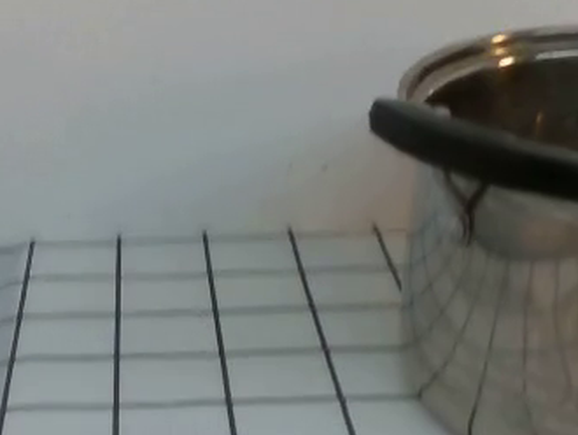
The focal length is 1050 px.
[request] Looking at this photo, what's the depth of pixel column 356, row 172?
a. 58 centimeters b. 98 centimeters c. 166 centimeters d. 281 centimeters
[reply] a
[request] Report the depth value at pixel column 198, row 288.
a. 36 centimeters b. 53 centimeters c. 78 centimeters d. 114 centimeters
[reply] b
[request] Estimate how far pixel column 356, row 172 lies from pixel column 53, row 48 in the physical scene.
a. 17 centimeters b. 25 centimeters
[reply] a
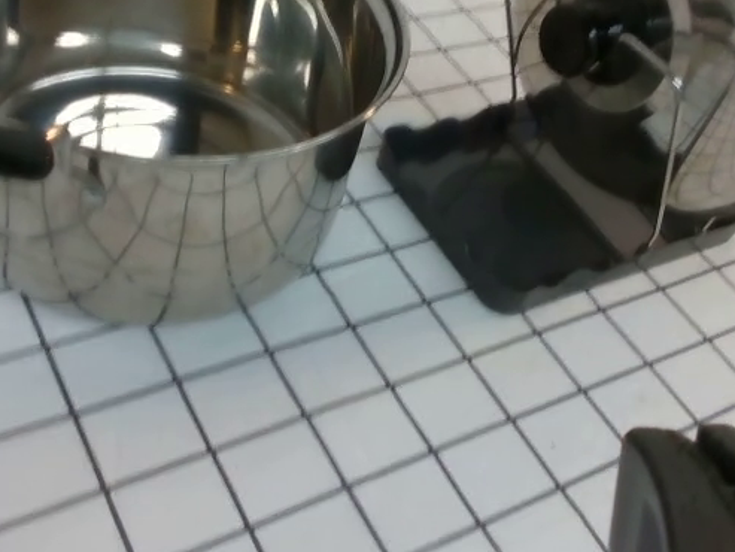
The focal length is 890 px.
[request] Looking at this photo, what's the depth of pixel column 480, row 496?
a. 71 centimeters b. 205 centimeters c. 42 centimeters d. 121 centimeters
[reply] c
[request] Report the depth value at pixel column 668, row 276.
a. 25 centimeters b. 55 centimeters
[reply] b
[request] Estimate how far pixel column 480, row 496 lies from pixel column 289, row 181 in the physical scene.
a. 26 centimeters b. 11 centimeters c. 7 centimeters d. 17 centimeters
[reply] d
